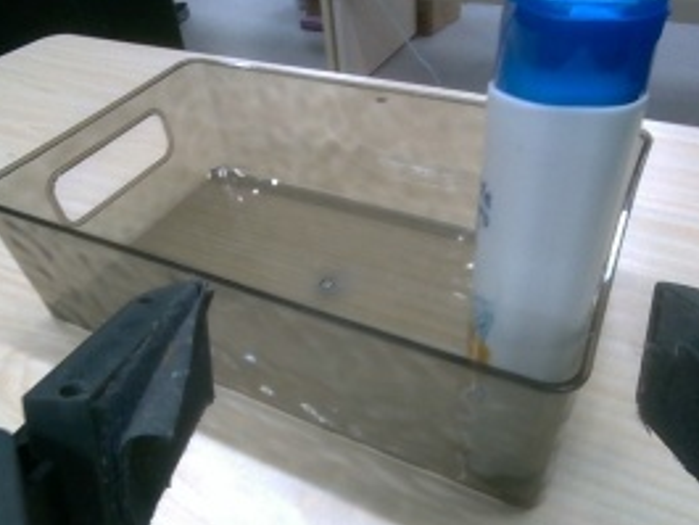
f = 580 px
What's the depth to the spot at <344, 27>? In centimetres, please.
around 159.6 cm
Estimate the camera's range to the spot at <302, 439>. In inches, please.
around 9.3 in
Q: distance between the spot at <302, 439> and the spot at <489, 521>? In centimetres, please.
around 8.0 cm
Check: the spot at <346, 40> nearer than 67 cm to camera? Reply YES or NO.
NO
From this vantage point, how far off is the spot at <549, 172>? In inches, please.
around 4.9 in
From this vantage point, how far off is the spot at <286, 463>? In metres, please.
around 0.229 m
